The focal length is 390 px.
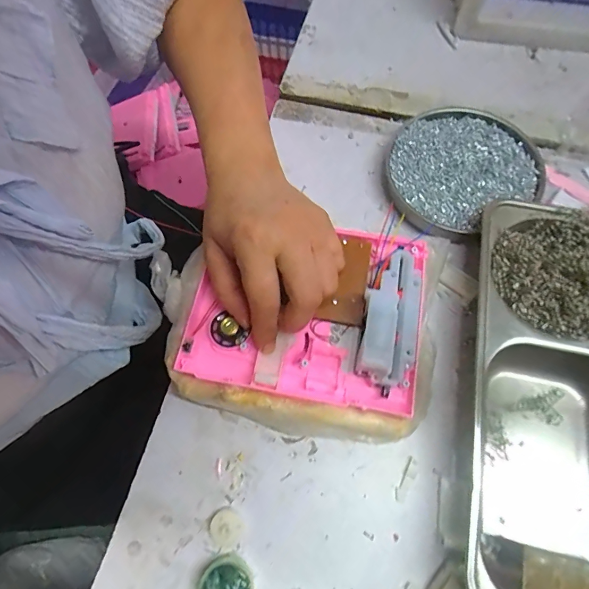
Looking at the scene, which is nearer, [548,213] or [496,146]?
[548,213]

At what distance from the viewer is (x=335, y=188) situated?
0.395 meters

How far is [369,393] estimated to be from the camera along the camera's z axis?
0.273 metres

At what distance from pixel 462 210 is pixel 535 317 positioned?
0.353 ft

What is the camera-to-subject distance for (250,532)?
0.267 metres

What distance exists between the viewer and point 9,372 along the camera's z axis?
0.714 ft

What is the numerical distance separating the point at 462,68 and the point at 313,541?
21.54 inches

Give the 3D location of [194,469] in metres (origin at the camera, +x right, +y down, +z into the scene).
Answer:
(-0.072, 0.126, 0.283)

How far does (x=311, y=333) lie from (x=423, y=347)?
0.260 feet

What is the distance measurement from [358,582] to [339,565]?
0.048 feet

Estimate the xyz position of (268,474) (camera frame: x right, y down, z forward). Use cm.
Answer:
(-1.9, 12.9, 28.2)

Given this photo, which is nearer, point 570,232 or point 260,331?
point 260,331

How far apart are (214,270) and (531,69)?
40.5cm

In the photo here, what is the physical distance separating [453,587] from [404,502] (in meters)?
0.052

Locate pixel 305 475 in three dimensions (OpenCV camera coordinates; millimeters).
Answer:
(8, 129, 281)

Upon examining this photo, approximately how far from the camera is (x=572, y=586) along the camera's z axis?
21.4 cm

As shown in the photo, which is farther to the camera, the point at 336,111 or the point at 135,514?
the point at 336,111

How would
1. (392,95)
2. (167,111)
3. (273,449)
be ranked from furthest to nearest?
(167,111)
(392,95)
(273,449)

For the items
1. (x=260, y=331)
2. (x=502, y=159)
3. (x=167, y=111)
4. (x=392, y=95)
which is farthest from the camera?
(x=167, y=111)

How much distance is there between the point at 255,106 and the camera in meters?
0.307

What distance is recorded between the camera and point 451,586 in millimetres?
242

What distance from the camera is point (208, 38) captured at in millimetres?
309

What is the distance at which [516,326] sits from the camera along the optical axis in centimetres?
27.9
